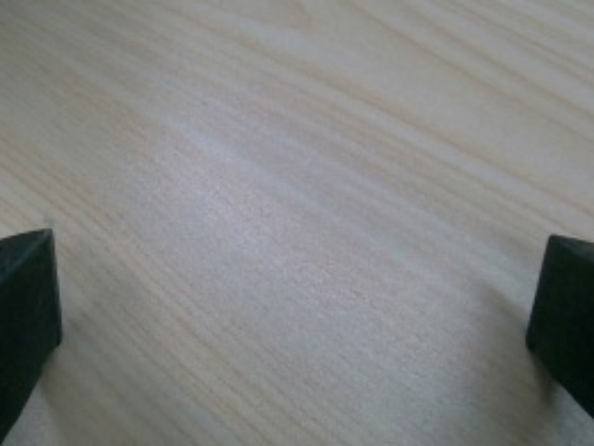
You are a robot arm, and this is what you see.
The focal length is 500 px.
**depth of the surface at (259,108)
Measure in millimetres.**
It's roughly 122 millimetres from the lens.

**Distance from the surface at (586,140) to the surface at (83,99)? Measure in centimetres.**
My estimate is 12.3 centimetres.

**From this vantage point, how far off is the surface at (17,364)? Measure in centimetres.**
Looks like 6.8 centimetres.

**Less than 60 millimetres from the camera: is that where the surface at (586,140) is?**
nope

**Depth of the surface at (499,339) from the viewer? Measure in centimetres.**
10.2 centimetres from the camera.

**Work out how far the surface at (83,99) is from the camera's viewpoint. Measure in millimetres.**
118 millimetres from the camera.

